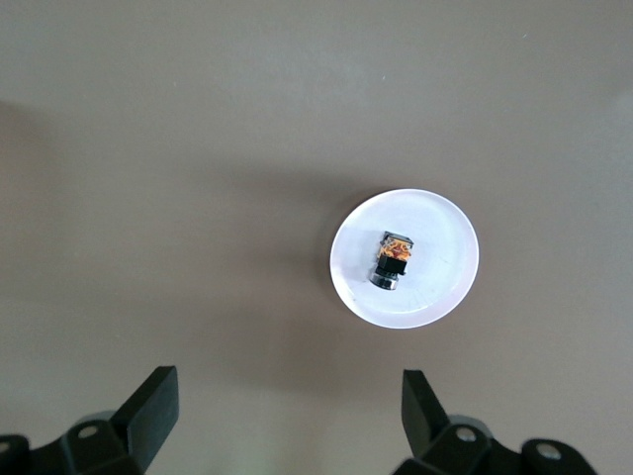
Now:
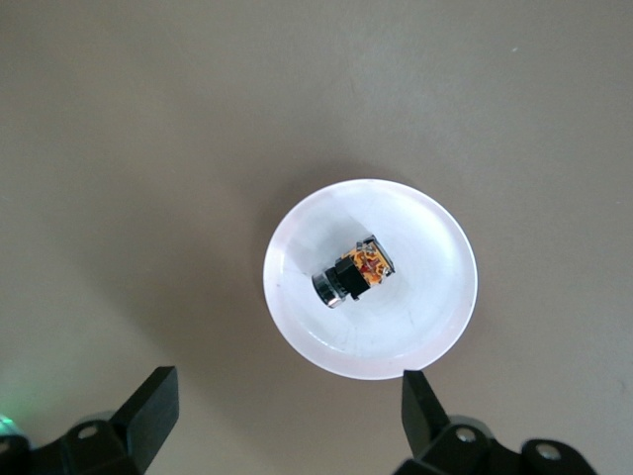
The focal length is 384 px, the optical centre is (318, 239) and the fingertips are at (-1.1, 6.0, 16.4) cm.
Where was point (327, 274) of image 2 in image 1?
[377, 272]
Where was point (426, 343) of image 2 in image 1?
[464, 268]
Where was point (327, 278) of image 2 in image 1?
[379, 275]
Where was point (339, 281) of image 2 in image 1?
[387, 271]
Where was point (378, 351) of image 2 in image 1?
[441, 293]
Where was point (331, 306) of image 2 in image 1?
[393, 288]
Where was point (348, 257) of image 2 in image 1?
[382, 255]
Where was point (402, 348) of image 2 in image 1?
[452, 281]
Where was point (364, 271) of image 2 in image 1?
[396, 255]
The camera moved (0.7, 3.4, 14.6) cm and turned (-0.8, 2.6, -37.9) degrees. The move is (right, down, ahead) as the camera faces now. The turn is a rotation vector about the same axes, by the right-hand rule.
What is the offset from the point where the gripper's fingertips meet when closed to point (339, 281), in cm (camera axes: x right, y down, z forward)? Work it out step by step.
Match in image 1: (387, 271)
Lens distortion: small
Corrected for the turn = (387, 271) rotated by (0.8, -2.6, 37.9) degrees = (338, 296)
Parallax in y = 296 - 281 = 15 px
Pixels from centre = 296 - 239 = 57 px
Depth = (focal length × move down - pixels from centre × move ahead) / parallax = (384 × 3.4 - 57 × 14.6) / 15 = (1305.6 - 832.2) / 15 = 473.4 / 15 = 31.6 cm
Right of the camera = (x - centre x) × depth / focal length = (339 - 318) × 31.6 / 384 = 1.7 cm
Down from the camera = (y - centre y) × depth / focal length = (281 - 239) × 31.6 / 384 = 3.5 cm
From the fingertips = (right, down, depth) - fingertips = (1.7, 3.5, 31.6) - (-1.1, 6.0, 16.4) = (2.8, -2.5, 15.2) cm
Would closing now pinch that exact spot? no
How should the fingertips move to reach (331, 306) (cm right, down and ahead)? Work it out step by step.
Match in image 1: (393, 288)
Lens distortion: small
Corrected for the turn = (393, 288) rotated by (0.8, -2.6, 37.9) degrees = (332, 313)
Parallax in y = 313 - 306 = 7 px, too small to triangulate
Depth by eye ≈ 33.1 cm
Right of the camera = (x - centre x) × depth / focal length = (331 - 318) × 33.1 / 384 = 1.1 cm
Down from the camera = (y - centre y) × depth / focal length = (306 - 239) × 33.1 / 384 = 5.8 cm
From the fingertips = (right, down, depth) - fingertips = (1.1, 5.8, 33.1) - (-1.1, 6.0, 16.4) = (2.2, -0.2, 16.7) cm
Would closing now pinch that exact spot? no
